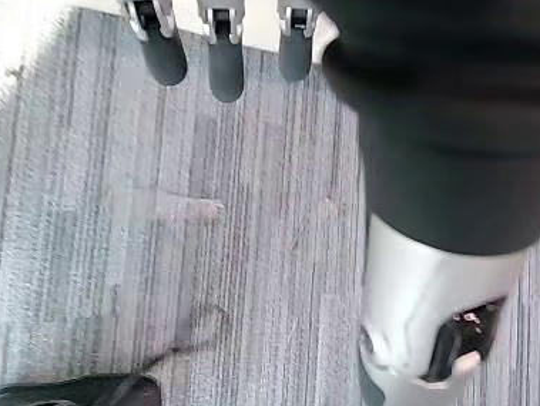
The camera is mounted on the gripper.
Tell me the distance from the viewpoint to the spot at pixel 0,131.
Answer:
The camera is separated from the spot at pixel 0,131 by 540 millimetres.
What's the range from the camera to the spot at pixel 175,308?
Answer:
Relative to the camera, the spot at pixel 175,308 sits at a depth of 620 millimetres.
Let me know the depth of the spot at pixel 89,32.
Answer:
The z-distance from the camera to the spot at pixel 89,32 is 565 millimetres.
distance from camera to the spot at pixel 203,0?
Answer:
The depth of the spot at pixel 203,0 is 145 millimetres.
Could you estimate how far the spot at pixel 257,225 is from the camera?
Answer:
Seen from the camera, the spot at pixel 257,225 lies at a depth of 659 millimetres.
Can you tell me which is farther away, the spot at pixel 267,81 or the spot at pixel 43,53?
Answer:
Comparing how far the spot at pixel 267,81 and the spot at pixel 43,53 are from the camera, the farther is the spot at pixel 267,81.
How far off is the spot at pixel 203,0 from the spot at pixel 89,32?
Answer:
The 3D distance between the spot at pixel 89,32 and the spot at pixel 203,0 comes to 496 millimetres.
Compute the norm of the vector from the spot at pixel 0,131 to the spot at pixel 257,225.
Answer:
distance from the spot at pixel 0,131 to the spot at pixel 257,225 is roughly 353 millimetres
